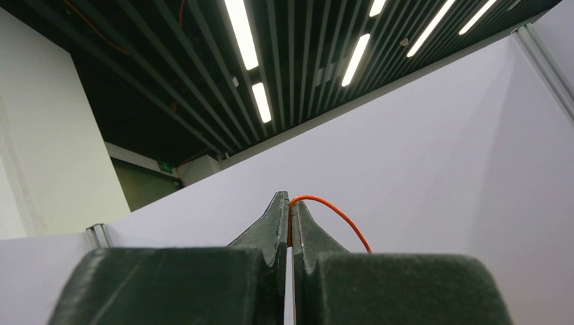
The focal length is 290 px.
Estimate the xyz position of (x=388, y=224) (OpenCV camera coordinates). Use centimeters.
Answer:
(23.8, 14.5, 71.8)

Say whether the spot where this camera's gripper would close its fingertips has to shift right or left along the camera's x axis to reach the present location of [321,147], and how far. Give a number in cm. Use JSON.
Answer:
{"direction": "right", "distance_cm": 7.5}

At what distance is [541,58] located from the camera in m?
0.750

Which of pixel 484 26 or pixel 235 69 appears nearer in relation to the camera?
pixel 235 69

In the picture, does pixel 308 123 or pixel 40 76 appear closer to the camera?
pixel 40 76

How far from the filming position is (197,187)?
72.8 cm

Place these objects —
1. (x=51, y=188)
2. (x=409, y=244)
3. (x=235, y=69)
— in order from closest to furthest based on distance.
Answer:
(x=409, y=244) → (x=51, y=188) → (x=235, y=69)

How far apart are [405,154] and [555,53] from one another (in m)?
0.462

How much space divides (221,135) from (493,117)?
10.837 feet

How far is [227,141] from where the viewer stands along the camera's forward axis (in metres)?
3.976

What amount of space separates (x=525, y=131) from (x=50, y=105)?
65.57 inches

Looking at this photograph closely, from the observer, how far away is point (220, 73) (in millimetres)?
2530

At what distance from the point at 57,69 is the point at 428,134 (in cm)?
163.5

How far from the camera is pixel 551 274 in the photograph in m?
0.696

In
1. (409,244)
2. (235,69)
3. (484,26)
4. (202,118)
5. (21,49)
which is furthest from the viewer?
(484,26)

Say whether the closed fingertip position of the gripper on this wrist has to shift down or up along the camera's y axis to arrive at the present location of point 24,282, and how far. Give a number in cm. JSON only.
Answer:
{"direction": "down", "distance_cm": 17.5}

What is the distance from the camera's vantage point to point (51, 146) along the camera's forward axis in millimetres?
1084

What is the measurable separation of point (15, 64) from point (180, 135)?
2198mm

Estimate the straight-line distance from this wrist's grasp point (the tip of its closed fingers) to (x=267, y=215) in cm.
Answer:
3.9

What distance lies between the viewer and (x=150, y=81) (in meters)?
2.234

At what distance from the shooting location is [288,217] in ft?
0.374

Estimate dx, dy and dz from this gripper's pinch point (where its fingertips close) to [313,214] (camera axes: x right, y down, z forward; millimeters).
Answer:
(54, 103, 572)

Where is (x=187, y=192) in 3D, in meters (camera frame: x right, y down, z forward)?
(-0.260, 0.067, 0.726)

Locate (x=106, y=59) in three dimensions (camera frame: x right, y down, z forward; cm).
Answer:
(-112.1, -64.2, 174.7)

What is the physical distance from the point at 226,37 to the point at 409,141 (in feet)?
5.990

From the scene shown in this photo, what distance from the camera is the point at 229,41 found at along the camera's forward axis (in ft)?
7.213
